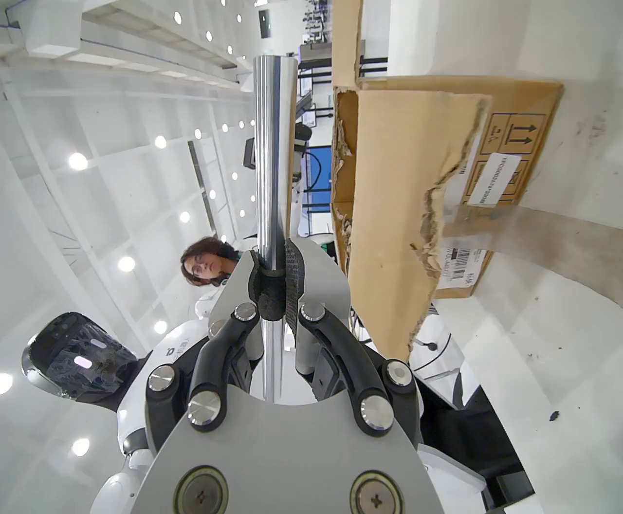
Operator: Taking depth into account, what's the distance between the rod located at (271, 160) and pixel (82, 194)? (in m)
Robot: 4.222 m.
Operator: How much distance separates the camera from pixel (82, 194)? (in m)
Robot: 3.032 m.
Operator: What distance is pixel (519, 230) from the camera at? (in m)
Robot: 0.204 m.
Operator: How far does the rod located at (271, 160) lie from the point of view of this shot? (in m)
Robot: 0.096 m.
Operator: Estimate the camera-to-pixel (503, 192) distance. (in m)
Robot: 0.204 m.
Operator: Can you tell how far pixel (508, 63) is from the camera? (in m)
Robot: 0.197 m.
